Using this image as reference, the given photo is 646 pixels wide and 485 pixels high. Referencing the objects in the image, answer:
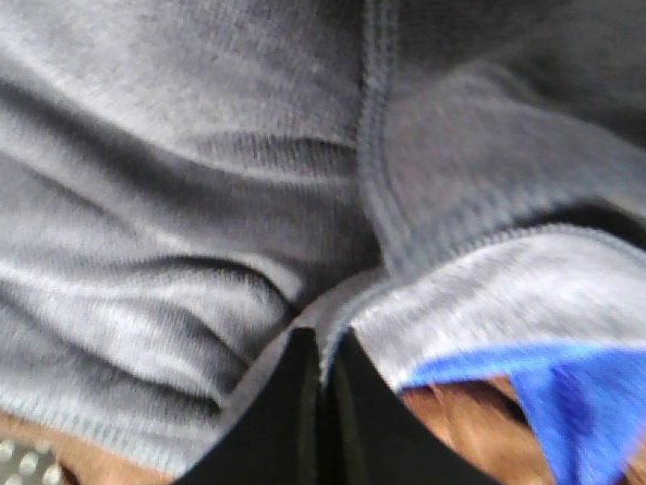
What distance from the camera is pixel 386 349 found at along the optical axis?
0.541 feet

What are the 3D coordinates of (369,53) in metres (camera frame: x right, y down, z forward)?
(0.010, -0.041, 0.115)

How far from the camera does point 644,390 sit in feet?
0.50

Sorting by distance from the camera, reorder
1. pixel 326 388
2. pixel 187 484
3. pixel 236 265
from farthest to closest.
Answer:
pixel 236 265
pixel 326 388
pixel 187 484

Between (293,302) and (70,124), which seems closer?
(70,124)

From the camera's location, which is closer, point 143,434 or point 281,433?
point 281,433

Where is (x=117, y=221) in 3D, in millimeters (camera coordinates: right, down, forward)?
(-60, -6, 156)

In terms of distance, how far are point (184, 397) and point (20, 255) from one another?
73mm

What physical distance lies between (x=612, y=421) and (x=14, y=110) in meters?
0.18

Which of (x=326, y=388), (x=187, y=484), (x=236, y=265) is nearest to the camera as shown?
(x=187, y=484)

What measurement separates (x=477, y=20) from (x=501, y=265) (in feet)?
0.22

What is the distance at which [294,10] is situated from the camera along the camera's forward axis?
11.6 centimetres

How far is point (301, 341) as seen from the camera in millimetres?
109

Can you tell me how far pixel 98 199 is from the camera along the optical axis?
5.81 inches

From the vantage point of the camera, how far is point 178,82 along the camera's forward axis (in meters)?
0.12

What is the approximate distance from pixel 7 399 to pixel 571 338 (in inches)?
6.84

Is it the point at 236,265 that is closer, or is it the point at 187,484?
the point at 187,484

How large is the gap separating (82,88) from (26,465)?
163 mm

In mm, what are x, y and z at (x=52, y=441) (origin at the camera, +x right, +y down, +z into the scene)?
(-99, 73, 200)

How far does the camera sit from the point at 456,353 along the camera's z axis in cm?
17.2

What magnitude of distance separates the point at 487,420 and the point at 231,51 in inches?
5.55

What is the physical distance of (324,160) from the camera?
13.1 cm

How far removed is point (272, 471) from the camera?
68mm
